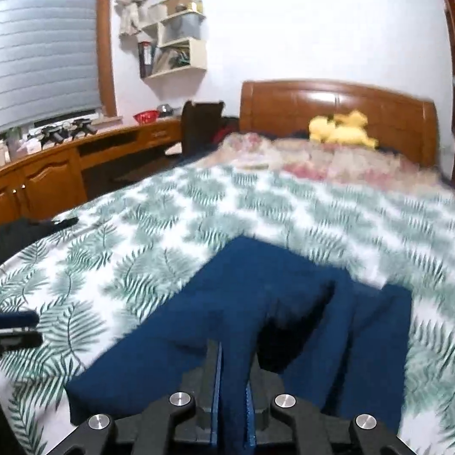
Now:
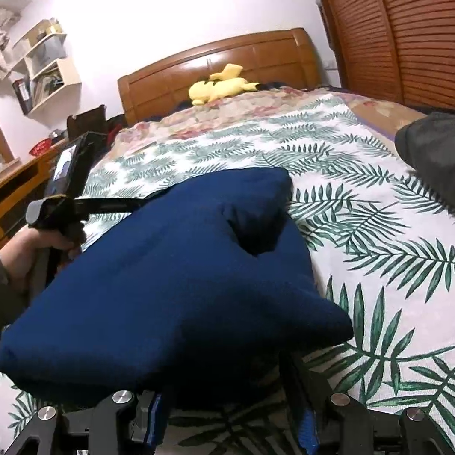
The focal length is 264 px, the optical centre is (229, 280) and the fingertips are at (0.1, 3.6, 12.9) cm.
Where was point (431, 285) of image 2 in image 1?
out of view
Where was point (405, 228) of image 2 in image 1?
out of view
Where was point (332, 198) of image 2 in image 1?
[443, 347]
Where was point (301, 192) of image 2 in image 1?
[418, 322]
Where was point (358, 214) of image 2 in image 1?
out of view
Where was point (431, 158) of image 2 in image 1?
out of view
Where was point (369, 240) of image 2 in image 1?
out of view
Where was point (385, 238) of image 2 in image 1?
out of view
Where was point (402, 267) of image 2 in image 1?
out of view
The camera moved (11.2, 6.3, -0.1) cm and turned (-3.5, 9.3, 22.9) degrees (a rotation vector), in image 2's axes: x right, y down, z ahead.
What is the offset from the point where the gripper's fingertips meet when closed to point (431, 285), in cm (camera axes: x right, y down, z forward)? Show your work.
In image 1: out of view, so can't triangulate
Depth by eye ≈ 14.4 cm
Right of the camera ≈ 14.1 cm
Down from the camera ≈ 0.4 cm
From the fingertips = (right, down, depth) − fingertips = (14.1, 0.4, 14.4) − (0.1, 3.6, 12.9) = (14.0, -3.2, 1.5) cm
Would closing now pinch that exact spot? no
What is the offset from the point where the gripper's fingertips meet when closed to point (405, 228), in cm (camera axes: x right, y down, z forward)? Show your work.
In image 1: out of view, so can't triangulate
Depth by eye ≈ 20.5 cm
Right of the camera ≈ 16.6 cm
Down from the camera ≈ -4.9 cm
From the fingertips = (right, down, depth) − fingertips = (16.6, -4.9, 20.5) − (0.1, 3.6, 12.9) = (16.5, -8.5, 7.6) cm
Would closing now pinch that exact spot? no
